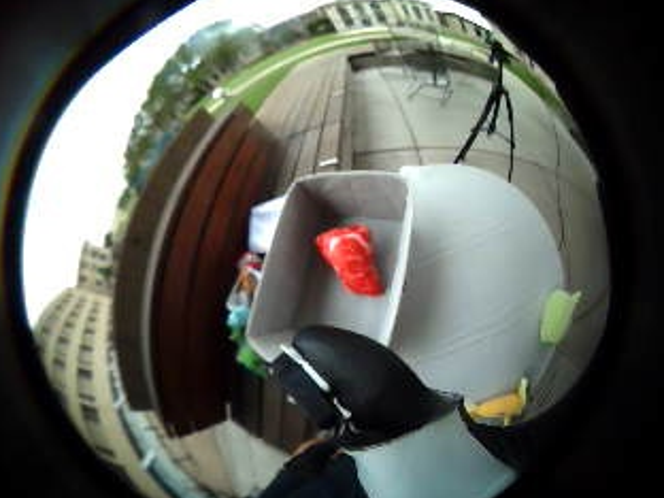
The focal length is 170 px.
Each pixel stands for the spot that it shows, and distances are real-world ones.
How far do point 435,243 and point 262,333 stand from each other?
436 mm

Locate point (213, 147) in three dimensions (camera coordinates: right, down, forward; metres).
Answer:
(-0.739, -0.670, 0.772)

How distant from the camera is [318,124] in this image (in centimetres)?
117.2

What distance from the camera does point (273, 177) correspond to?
1.11m

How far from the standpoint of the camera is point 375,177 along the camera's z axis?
290 millimetres

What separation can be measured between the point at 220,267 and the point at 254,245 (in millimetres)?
259

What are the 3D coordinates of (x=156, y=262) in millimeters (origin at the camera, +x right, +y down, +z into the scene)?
(-894, 90, 545)

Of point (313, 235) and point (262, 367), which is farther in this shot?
point (262, 367)

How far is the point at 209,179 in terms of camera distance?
2.539ft

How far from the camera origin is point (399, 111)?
138.5 centimetres

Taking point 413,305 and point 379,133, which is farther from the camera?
point 379,133

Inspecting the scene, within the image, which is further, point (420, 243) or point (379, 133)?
point (379, 133)

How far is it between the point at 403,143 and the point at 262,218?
4.329 feet

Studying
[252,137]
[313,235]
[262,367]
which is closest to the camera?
[313,235]

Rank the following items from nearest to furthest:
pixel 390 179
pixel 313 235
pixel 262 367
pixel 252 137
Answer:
pixel 390 179 < pixel 313 235 < pixel 262 367 < pixel 252 137

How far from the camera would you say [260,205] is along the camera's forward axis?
1050 mm

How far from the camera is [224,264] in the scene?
0.88 meters

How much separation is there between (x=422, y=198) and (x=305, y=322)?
1.408 ft

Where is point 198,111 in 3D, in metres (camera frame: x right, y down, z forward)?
(-0.999, -1.120, 0.756)

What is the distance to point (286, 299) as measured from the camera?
14.07 inches

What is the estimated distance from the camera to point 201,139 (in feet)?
2.75

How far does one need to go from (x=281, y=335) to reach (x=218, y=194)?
94.3cm

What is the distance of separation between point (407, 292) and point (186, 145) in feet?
5.04
